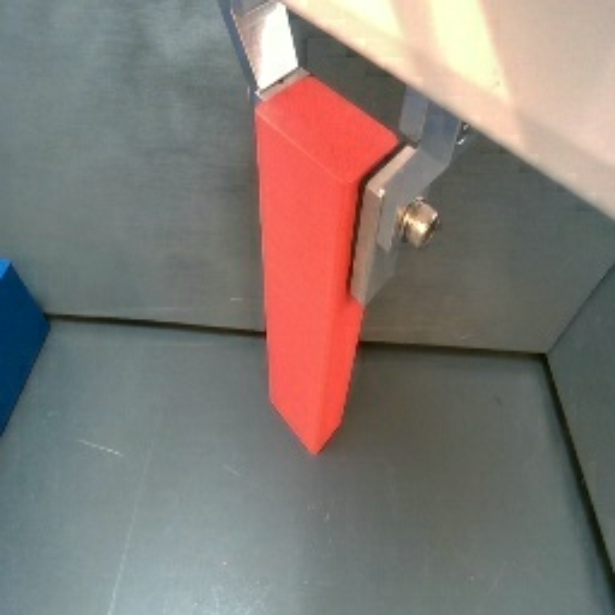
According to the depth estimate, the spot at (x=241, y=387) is 24.5 cm from the camera.
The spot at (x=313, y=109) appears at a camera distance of 12.2 cm.
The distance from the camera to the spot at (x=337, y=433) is 23.0 cm.
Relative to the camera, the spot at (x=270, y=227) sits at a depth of 14.3 cm.
